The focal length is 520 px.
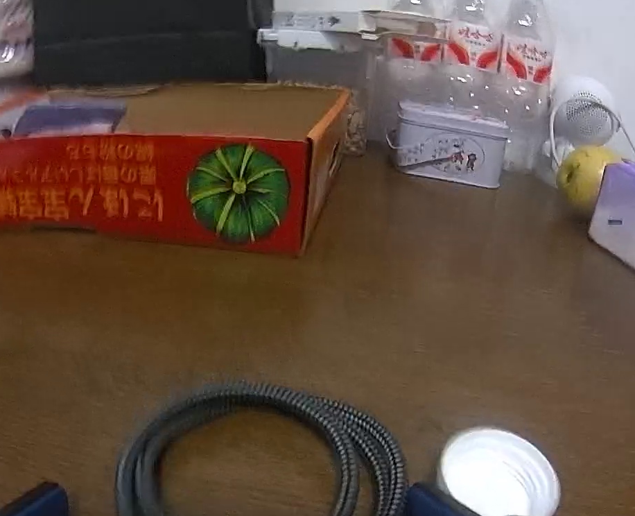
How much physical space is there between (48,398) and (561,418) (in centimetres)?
21.2

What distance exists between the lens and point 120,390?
18.5cm

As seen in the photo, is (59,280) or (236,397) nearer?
(236,397)

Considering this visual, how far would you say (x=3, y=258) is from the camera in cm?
28.1

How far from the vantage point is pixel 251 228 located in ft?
0.955

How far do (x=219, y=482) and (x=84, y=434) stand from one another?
5.4 cm

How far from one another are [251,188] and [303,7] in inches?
14.67

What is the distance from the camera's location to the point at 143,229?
30.2 centimetres

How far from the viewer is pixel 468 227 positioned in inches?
14.65

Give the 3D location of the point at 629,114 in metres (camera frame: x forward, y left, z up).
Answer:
(0.530, -0.381, 0.193)

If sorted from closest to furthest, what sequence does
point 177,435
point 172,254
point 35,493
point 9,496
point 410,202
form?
point 35,493
point 9,496
point 177,435
point 172,254
point 410,202

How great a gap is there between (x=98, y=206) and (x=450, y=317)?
0.215m

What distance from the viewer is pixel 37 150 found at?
285 millimetres

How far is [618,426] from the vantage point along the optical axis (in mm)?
193

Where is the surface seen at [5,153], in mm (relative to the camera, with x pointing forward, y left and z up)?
(288, 197, 78)

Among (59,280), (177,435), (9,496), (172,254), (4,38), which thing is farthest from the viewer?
(4,38)

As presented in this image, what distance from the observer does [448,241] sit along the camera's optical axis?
1.120 ft

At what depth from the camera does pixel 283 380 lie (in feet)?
0.657

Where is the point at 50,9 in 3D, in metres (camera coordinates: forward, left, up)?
(0.469, 0.273, 0.292)

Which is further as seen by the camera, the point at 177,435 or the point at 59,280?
the point at 59,280

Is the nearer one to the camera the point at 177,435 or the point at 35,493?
the point at 35,493

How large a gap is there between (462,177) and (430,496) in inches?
15.62

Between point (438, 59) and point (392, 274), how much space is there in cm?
32.2
